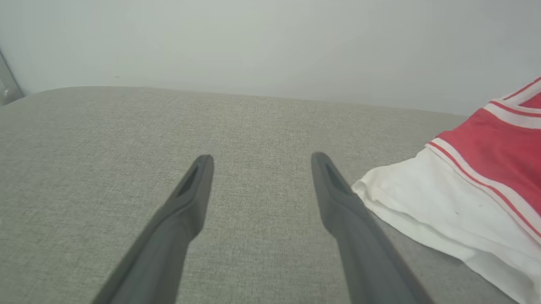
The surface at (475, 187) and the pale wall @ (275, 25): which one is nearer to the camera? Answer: The surface at (475, 187).
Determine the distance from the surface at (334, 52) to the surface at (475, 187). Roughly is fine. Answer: 372 millimetres.
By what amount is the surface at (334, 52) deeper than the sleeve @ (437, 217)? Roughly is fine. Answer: 303 millimetres.
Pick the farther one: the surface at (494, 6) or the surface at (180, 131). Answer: The surface at (494, 6).
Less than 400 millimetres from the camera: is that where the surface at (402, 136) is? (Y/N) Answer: Y.
